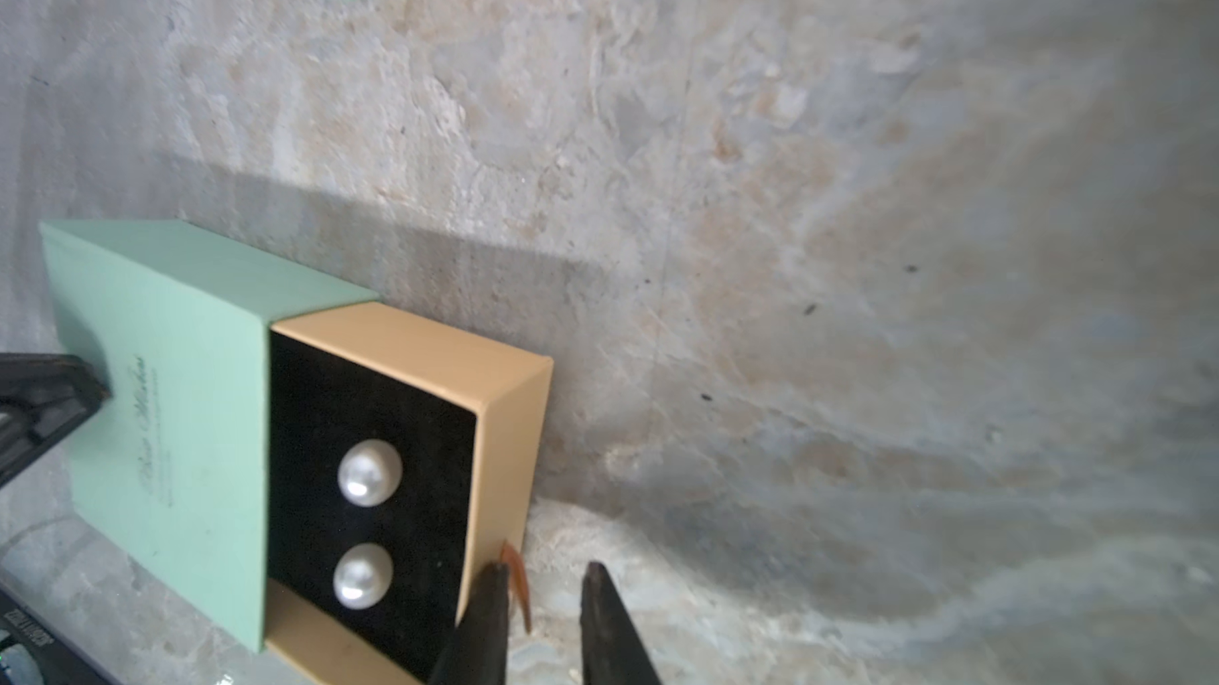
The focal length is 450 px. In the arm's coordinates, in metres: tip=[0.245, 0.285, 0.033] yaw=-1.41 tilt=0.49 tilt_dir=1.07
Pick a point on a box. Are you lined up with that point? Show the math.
Box: at (253, 360)
Going straight down, the gripper lands at: (586, 530)
Error right in the picture ≈ -0.064 m
Error up in the picture ≈ 0.044 m
Picture right, in the arm's axes = (cos(yaw), sin(yaw)) = (cos(-1.41), sin(-1.41)) = (0.160, -0.987)
Picture up, in the arm's axes = (-sin(yaw), cos(yaw)) = (0.987, 0.160)
Move = error right × picture right + error up × picture up = -0.064 × (0.160, -0.987) + 0.044 × (0.987, 0.160) = (0.033, 0.070) m
New position = tip + move = (0.245, 0.285) + (0.033, 0.070) = (0.278, 0.355) m
Distance to move = √(0.033² + 0.070²) = 0.077 m
Lined up (within 0.02 m)? 0.077 ≥ 0.02, so no
